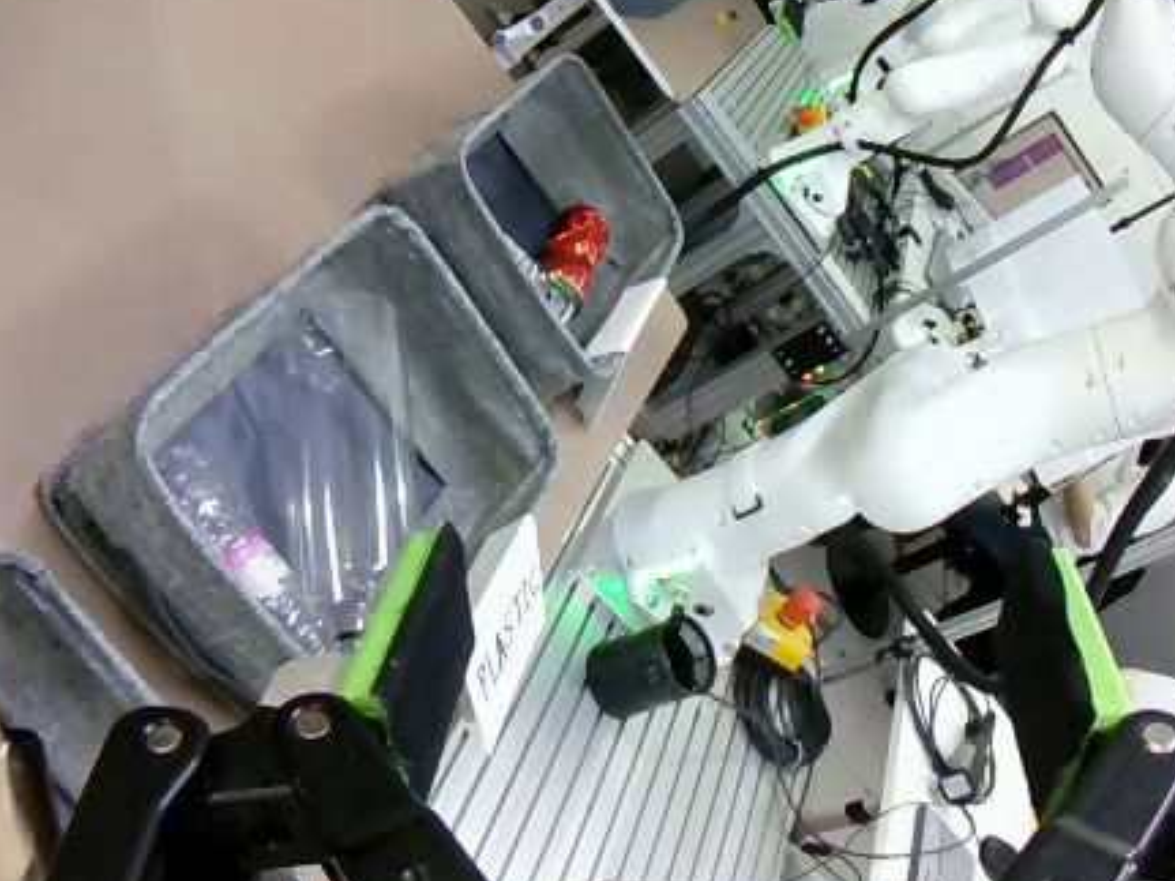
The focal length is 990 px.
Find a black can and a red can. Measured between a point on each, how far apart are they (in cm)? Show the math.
Black can: at (661, 664), depth ≈ 89.3 cm
Red can: at (576, 252), depth ≈ 86.5 cm
Difference across the image ≈ 38.9 cm
Depth difference = 89.3 - 86.5 = 2.8 cm
Distance = sqrt(difference across the image^2 + depth difference^2) = sqrt(38.9^2 + 2.8^2) = 39.0 cm
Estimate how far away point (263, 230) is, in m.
0.674
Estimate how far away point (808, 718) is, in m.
1.128
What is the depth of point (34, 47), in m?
0.559
